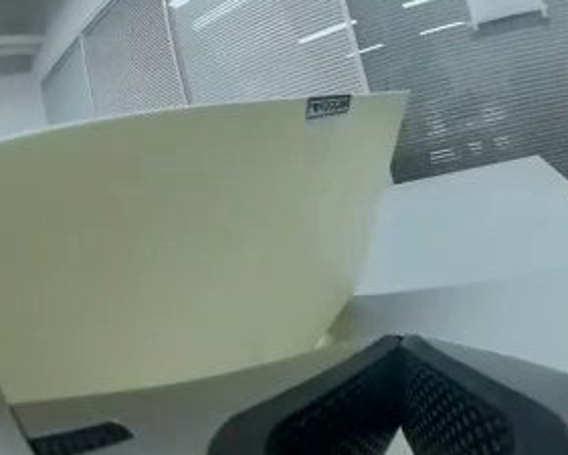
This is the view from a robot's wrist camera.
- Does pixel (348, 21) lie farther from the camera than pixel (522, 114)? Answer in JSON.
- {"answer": true}
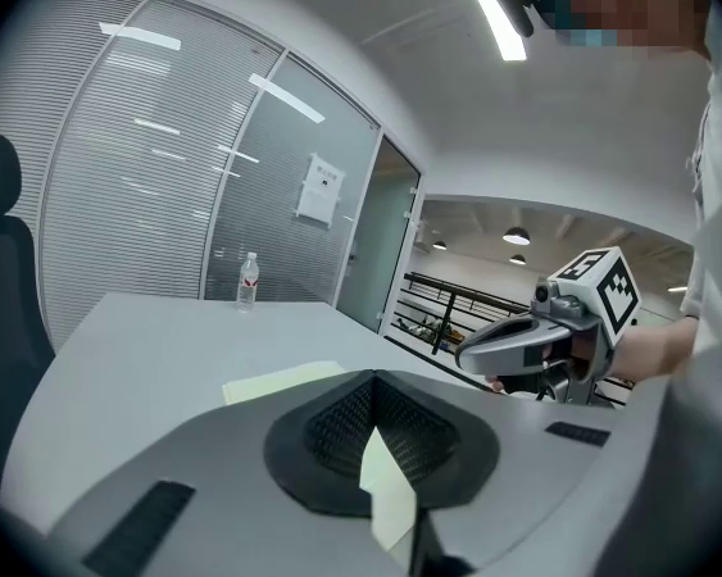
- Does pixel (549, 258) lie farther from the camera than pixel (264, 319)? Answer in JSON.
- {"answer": true}
